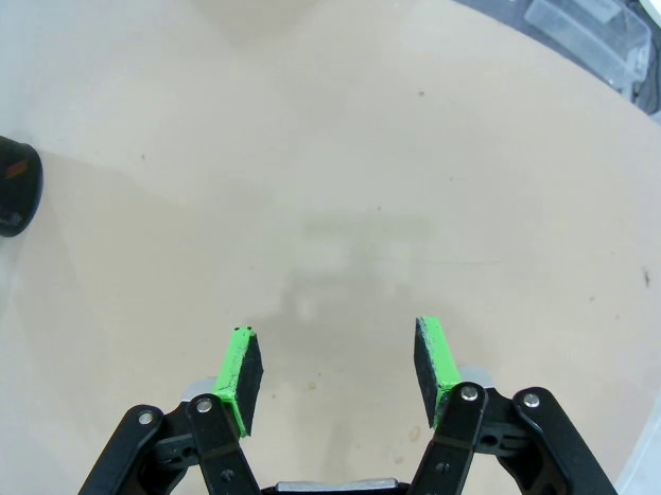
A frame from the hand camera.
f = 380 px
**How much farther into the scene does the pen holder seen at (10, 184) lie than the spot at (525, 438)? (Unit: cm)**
12.4

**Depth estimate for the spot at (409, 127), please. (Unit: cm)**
24.2

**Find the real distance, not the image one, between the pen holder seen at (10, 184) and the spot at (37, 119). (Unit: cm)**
7.2

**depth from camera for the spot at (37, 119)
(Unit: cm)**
24.2

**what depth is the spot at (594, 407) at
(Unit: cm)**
24.0

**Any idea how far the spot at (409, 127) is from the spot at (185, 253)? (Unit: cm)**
16.9

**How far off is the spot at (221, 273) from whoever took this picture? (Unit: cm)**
24.0

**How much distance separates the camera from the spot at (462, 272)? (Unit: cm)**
24.1

